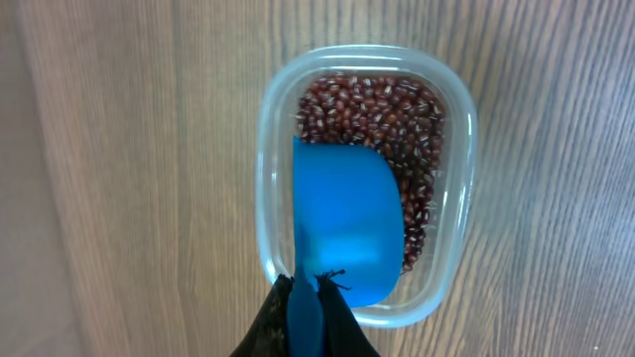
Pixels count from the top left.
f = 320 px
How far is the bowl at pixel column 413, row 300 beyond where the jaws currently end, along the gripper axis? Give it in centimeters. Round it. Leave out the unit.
7
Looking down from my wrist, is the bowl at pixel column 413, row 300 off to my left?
no
